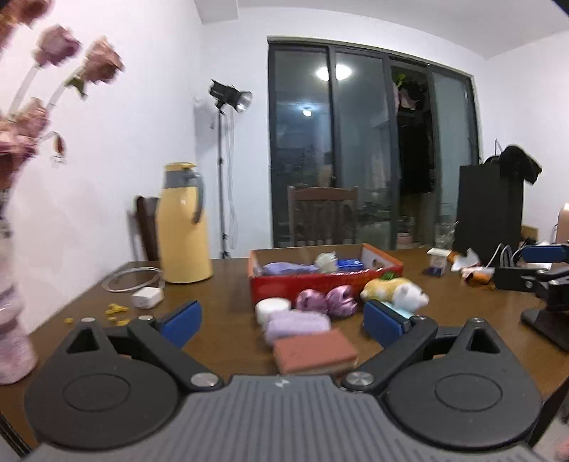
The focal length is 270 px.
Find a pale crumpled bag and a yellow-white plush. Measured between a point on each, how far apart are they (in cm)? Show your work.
Pale crumpled bag: at (325, 261), depth ≈ 68.1 cm
Yellow-white plush: at (395, 290), depth ≈ 45.4 cm
Gap in the image plane ≈ 10.3 cm
Depth gap = 68.1 - 45.4 = 22.7 cm
Straight-line distance = √(gap in the image plane² + depth gap²) = √(10.3² + 22.7²) = 24.9 cm
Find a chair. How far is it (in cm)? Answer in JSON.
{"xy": [322, 217], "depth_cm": 158.9}
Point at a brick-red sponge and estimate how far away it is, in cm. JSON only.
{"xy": [315, 350], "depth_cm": 33.0}
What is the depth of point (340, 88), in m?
2.146
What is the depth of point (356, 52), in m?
2.028
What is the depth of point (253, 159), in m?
2.092
